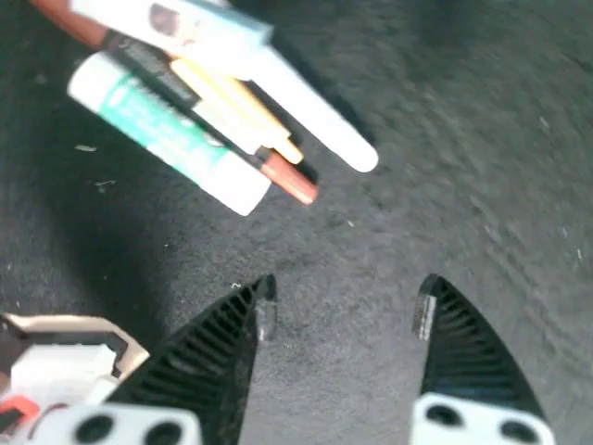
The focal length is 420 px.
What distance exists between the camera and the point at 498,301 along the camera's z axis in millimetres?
227

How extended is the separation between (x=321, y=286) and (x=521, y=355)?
0.128 metres

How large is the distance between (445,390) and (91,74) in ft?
0.549

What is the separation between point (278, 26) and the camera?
16.1 centimetres

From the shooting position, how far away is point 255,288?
0.128 m

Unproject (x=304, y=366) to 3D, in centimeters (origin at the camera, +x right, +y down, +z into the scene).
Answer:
(-0.1, 9.0, 26.0)

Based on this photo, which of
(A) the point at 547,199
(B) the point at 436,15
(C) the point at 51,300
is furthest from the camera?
(C) the point at 51,300

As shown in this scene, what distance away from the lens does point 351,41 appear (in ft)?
0.532

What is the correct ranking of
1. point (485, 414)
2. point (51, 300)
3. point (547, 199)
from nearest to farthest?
1. point (485, 414)
2. point (547, 199)
3. point (51, 300)

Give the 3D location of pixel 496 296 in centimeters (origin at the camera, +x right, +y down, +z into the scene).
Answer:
(10.2, 4.0, 22.5)

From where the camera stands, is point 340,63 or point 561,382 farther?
point 561,382

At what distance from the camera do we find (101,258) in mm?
222

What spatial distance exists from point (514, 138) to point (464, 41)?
0.048m

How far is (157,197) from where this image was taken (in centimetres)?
20.1

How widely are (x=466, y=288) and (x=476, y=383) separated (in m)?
0.148

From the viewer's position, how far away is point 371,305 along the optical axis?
23.2cm

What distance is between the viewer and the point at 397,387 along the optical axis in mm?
267

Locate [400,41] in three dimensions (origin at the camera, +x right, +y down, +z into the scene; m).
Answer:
(0.036, -0.070, 0.162)

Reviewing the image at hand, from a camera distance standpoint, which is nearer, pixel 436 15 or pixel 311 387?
pixel 436 15

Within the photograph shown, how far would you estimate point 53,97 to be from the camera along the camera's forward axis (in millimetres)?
178

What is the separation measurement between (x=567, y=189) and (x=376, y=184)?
0.087 meters

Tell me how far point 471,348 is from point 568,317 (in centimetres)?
17.4

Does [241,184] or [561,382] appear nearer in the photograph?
[241,184]
